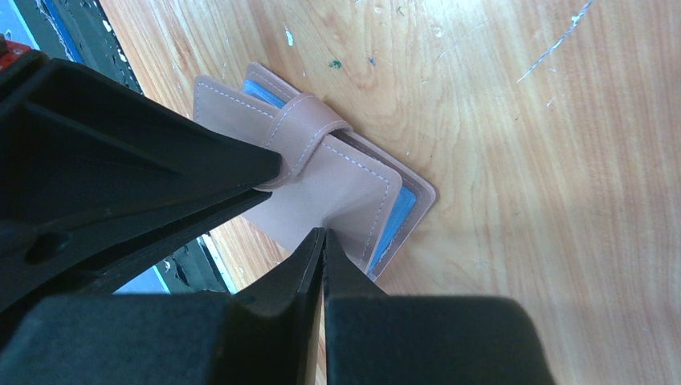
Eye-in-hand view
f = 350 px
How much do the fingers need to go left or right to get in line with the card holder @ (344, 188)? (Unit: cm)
Right by 0.8 centimeters
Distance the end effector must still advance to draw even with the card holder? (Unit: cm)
0.5 centimeters
